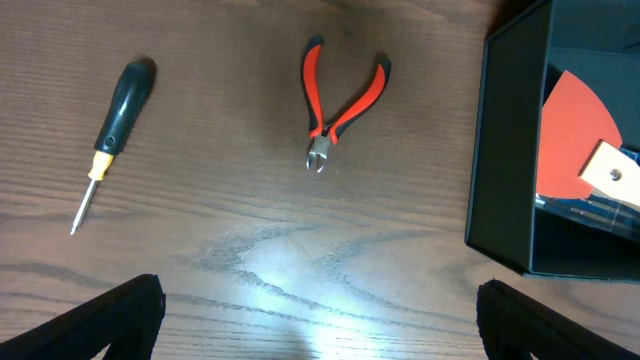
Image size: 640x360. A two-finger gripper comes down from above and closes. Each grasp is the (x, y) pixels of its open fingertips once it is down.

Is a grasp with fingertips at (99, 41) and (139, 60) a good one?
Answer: No

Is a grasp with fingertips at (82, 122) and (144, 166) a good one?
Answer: Yes

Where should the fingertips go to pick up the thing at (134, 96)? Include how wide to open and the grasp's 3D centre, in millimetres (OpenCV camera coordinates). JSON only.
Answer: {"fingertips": [[91, 138], [134, 158]], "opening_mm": 38, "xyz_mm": [-173, -27, 265]}

